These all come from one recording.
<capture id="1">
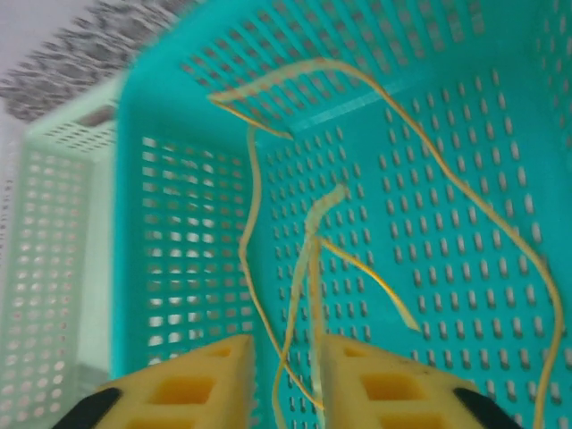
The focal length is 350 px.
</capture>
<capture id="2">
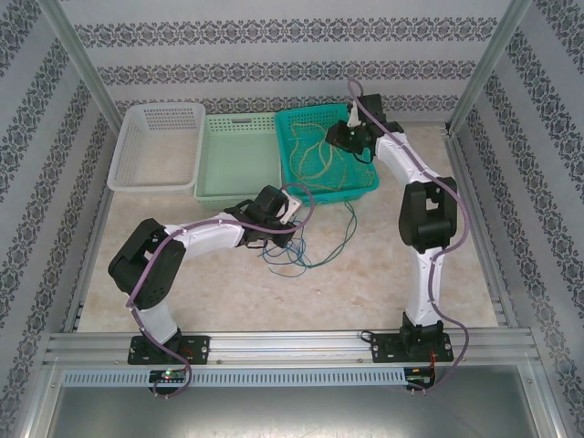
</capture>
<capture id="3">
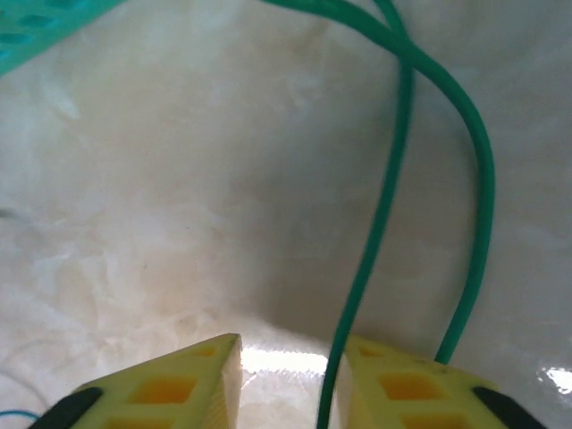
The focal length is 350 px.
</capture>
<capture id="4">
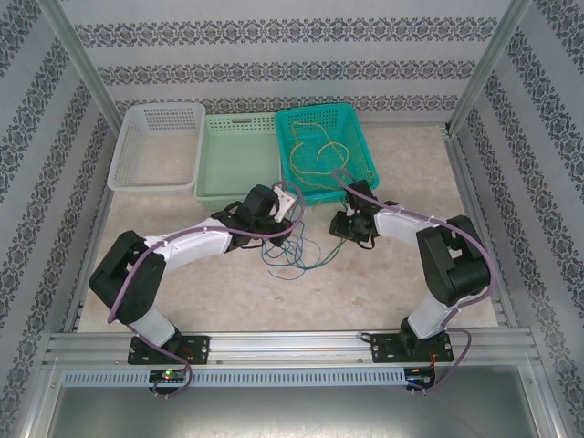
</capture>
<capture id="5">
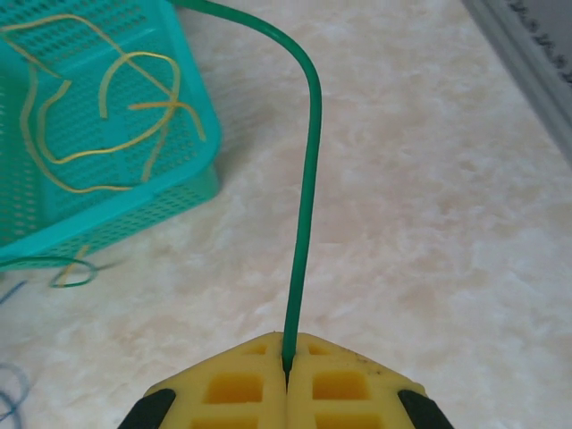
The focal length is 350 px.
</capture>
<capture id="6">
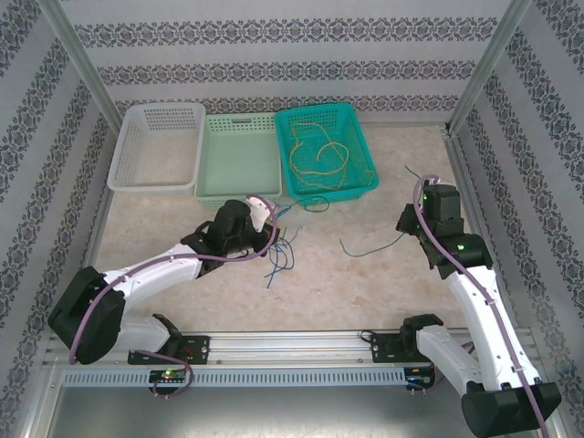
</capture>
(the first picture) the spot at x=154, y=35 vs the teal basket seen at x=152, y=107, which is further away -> The spot at x=154, y=35
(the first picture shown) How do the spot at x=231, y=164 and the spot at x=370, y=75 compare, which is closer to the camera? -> The spot at x=370, y=75
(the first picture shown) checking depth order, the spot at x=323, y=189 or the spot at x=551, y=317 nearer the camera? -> The spot at x=551, y=317
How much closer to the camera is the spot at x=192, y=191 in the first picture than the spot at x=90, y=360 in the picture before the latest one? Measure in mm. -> 79 millimetres
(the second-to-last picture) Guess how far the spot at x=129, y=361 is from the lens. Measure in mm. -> 315 millimetres
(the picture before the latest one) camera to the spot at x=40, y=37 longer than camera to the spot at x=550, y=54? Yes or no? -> Yes
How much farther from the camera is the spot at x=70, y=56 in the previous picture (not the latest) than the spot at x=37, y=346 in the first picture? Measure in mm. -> 77 millimetres
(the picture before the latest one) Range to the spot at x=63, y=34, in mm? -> 436 millimetres
